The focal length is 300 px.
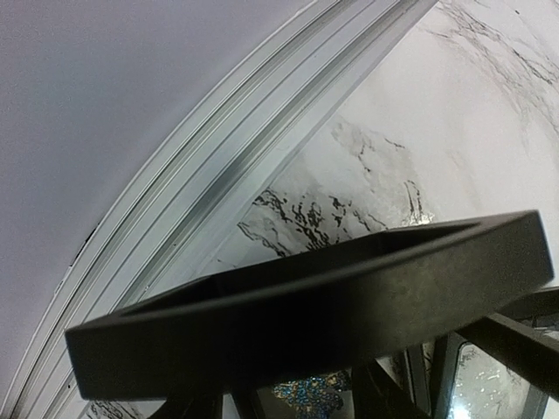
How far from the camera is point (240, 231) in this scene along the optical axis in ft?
0.343

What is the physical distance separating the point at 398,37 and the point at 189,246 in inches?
5.14

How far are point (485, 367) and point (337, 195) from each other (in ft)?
0.322

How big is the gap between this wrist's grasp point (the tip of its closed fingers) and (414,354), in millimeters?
47

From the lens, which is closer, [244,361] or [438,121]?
[244,361]

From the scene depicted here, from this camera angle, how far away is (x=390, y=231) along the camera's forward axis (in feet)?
0.312

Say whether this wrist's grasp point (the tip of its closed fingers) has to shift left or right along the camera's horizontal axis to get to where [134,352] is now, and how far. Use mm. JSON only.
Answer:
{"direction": "left", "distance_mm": 25}

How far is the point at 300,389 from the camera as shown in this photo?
3.70 inches

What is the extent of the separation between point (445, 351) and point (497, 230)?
0.240ft

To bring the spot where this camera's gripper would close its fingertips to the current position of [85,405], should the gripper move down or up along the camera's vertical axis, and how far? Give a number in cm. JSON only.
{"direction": "down", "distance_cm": 4.2}

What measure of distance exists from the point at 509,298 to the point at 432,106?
0.309 feet

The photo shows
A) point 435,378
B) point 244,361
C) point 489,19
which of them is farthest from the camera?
point 489,19

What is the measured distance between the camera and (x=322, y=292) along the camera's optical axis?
3.8cm

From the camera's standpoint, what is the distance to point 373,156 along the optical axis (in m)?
0.105

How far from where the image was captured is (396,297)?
0.038 meters

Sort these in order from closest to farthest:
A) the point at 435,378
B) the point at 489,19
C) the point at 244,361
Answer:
the point at 244,361
the point at 435,378
the point at 489,19

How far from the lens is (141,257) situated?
12.0 cm

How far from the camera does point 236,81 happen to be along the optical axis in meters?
0.138

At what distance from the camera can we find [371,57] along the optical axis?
111 millimetres

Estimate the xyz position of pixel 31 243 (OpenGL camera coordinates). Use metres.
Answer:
(-0.127, -0.014, -0.109)

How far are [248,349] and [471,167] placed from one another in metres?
0.112

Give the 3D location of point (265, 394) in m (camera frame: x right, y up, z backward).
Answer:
(-0.007, -0.066, -0.094)

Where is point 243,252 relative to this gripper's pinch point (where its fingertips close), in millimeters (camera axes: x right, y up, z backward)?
(-16, 40, -11)

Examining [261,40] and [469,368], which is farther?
[261,40]

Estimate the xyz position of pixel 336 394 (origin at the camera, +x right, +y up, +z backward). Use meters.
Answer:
(0.019, -0.066, -0.094)

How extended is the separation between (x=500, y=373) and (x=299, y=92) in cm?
15.3
